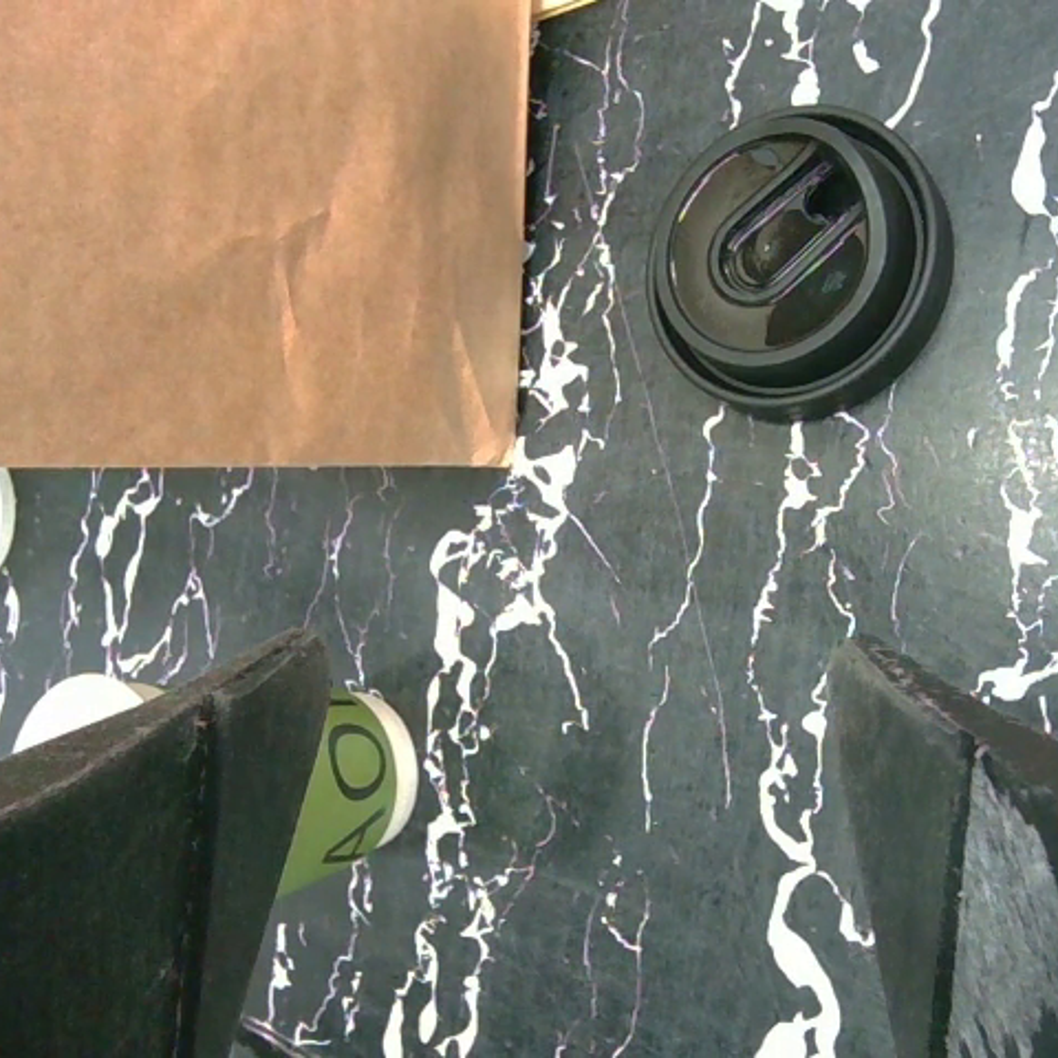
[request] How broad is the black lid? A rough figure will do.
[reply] 3 in.
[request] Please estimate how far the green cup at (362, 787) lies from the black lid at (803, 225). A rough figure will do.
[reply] 9 in.
